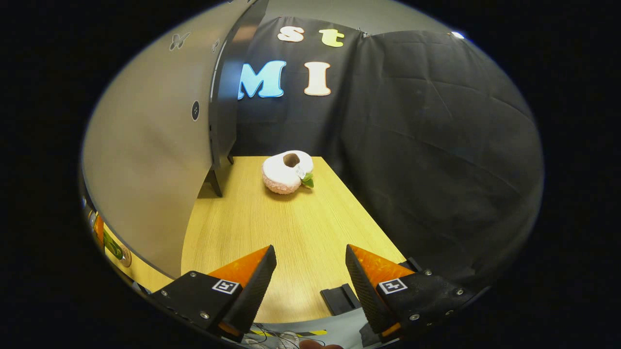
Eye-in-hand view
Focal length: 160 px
Looking through the camera, the surface at (405, 172) is about sixty-four centimetres away.
Checking the surface at (350, 228) against the surface at (320, 279), the farther from the camera turns out to be the surface at (350, 228).
The distance between the camera and the surface at (201, 211) comes out to thirty-six centimetres.
Comparing the surface at (363, 203) and the surface at (400, 93), the more distant object is the surface at (363, 203).
The distance between the camera and the surface at (396, 156) comes out to sixty-eight centimetres.
The distance separating the surface at (405, 172) and the surface at (350, 228) is roughly forty-six centimetres.
The 3D distance between the surface at (363, 203) and the surface at (400, 93) comes to seventy-four centimetres.
The surface at (201, 211) lies at a distance from the surface at (396, 156) of about eighty-three centimetres.
